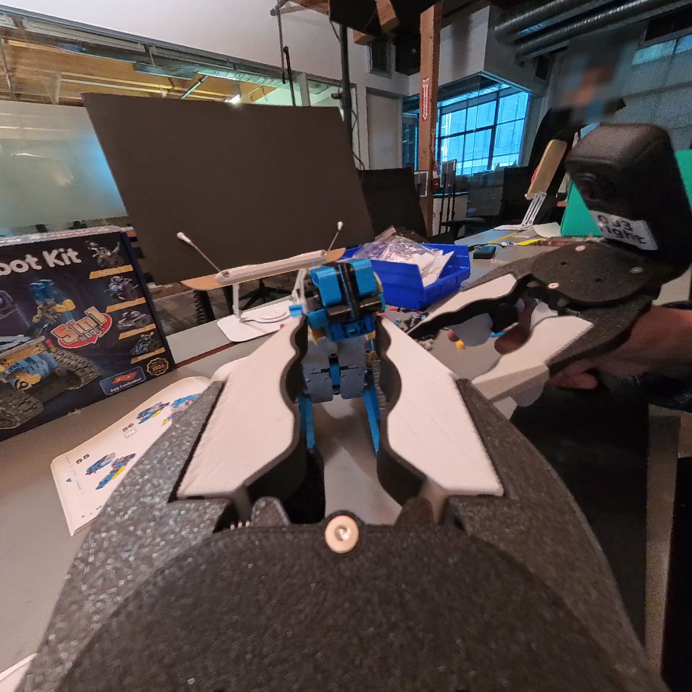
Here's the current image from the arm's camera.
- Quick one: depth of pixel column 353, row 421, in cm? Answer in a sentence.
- The distance between the lens and pixel column 353, row 421 is 34.0 centimetres.
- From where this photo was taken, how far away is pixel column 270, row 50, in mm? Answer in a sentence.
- Pixel column 270, row 50 is at a depth of 3519 millimetres.
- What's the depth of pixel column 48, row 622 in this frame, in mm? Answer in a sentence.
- Pixel column 48, row 622 appears at a camera distance of 194 millimetres.
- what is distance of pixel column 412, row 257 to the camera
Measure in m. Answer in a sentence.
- The z-distance from the camera to pixel column 412, row 257 is 0.671 metres.
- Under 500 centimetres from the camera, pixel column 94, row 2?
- yes
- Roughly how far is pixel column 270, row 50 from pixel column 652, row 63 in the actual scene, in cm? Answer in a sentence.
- Pixel column 270, row 50 and pixel column 652, row 63 are 591.5 centimetres apart.
